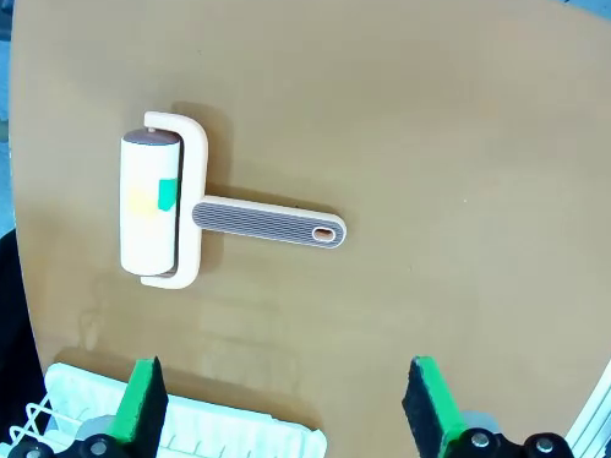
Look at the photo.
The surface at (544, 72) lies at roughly 273 mm from the camera.
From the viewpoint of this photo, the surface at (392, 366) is 376 mm away.
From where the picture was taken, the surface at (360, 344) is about 373 mm away.
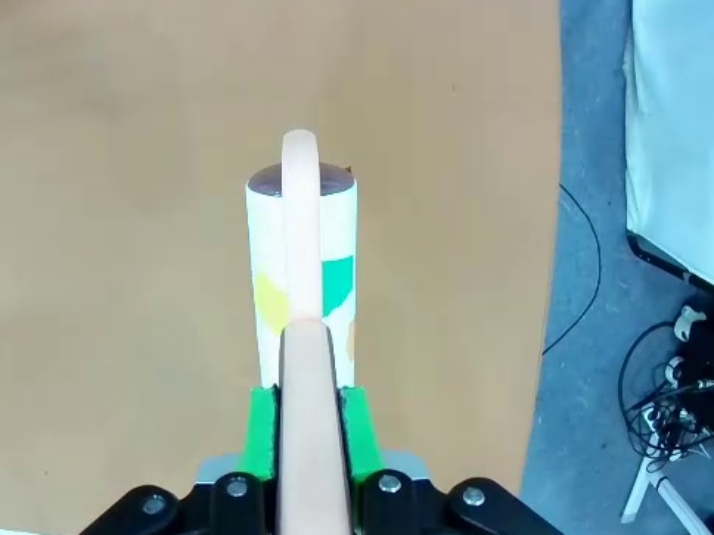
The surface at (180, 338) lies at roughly 403 mm from the camera.
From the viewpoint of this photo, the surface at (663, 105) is 866 mm away.
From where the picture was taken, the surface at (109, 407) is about 412 mm away.
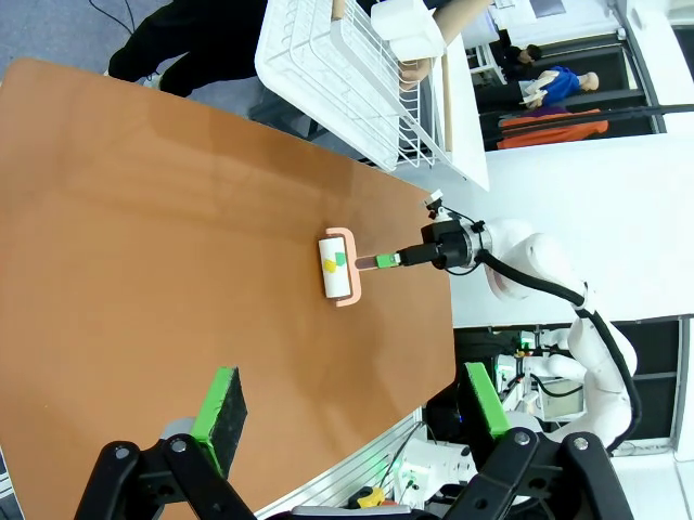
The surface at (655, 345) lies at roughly 2256 mm from the camera.
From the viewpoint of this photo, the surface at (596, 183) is 1650 mm away.
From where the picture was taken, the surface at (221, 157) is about 522 mm away.
